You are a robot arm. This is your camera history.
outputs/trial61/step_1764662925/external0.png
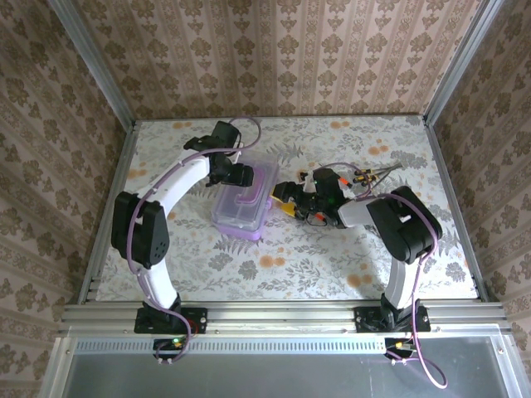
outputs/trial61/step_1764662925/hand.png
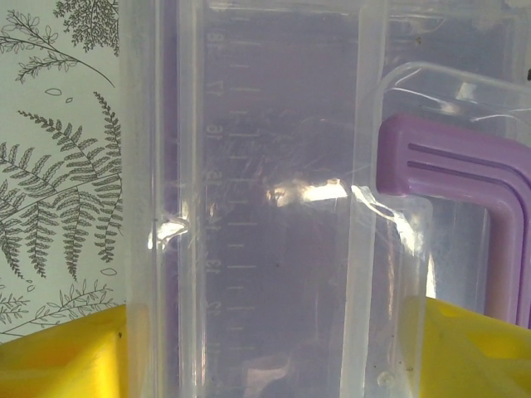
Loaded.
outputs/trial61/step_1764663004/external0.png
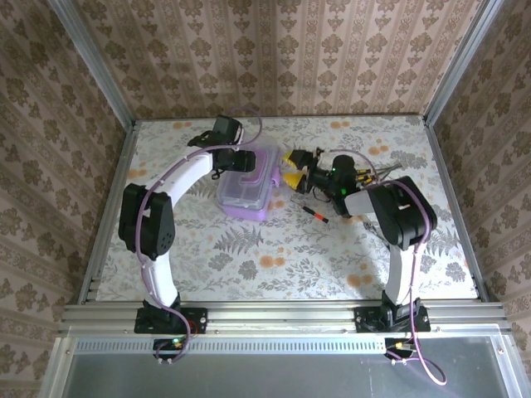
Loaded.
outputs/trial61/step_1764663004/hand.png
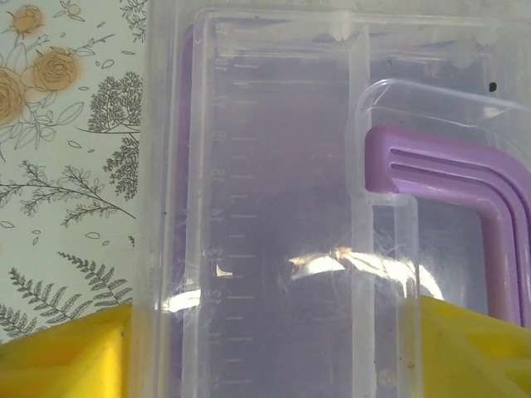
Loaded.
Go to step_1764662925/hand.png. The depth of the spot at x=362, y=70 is 7.7 inches.
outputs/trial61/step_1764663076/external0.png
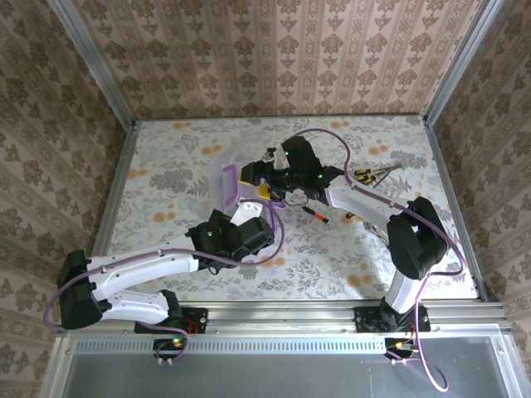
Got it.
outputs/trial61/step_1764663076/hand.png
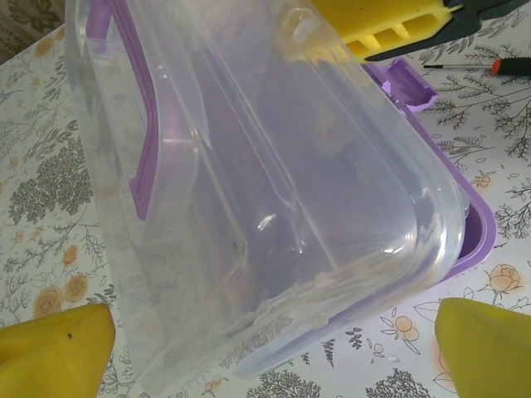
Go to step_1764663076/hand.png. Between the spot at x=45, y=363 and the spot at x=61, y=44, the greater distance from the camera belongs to the spot at x=61, y=44.
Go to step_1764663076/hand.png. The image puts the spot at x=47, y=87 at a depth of 18.3 inches.
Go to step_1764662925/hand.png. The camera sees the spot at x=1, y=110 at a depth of 7.1 inches.
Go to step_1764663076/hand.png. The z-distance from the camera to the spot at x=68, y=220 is 14.4 inches.
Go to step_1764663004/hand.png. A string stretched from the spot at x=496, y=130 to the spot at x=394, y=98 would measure 2.9 inches.
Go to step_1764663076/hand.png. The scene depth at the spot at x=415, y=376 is 8.4 inches.
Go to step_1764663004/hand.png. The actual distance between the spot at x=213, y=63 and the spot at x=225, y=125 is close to 1.5 inches.
